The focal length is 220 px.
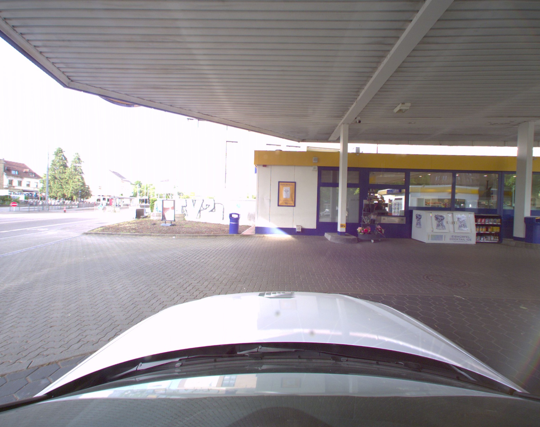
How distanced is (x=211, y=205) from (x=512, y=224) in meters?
16.2

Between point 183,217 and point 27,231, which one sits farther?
point 183,217

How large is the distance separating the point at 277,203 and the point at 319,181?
1986 mm

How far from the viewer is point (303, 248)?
7.10 m

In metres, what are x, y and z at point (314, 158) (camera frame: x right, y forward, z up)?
(1.87, 9.02, 2.24)

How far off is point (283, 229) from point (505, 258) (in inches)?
274

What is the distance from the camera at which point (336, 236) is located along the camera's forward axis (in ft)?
26.1

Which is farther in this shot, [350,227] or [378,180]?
[378,180]

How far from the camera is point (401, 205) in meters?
9.35

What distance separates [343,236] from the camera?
7.84 meters

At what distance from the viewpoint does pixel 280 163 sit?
9173 millimetres

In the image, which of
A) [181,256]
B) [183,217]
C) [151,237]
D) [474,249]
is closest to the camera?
[181,256]

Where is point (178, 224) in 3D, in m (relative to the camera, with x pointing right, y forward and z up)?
(-5.78, 14.05, -0.71)

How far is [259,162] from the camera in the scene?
30.3 ft

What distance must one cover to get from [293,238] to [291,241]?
75cm

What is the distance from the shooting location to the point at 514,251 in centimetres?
695

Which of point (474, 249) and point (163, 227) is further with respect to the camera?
point (163, 227)

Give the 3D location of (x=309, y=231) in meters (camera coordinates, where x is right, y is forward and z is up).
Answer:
(1.69, 9.34, -0.75)

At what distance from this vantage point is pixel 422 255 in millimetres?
6376

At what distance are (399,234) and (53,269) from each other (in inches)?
447

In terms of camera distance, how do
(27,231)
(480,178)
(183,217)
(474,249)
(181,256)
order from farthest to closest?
(183,217) > (27,231) > (480,178) > (474,249) > (181,256)

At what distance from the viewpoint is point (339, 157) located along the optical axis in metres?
8.57

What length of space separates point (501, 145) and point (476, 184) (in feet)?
12.1
